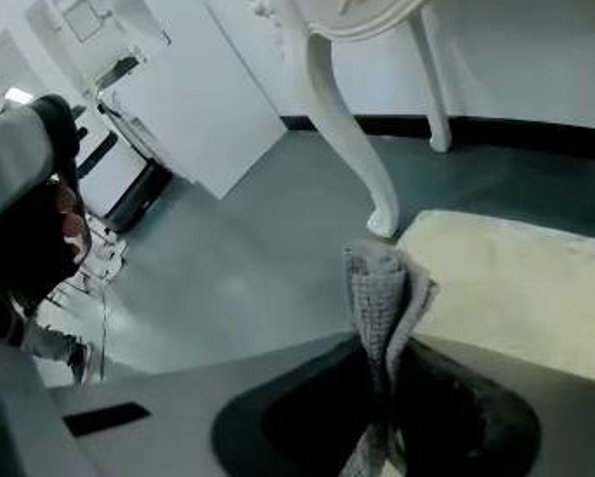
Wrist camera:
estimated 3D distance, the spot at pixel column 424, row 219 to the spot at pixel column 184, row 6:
155.0cm
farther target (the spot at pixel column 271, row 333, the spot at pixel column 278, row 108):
the spot at pixel column 278, row 108
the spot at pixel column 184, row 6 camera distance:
103.4cm
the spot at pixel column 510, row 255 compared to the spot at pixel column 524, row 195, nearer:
the spot at pixel column 510, row 255
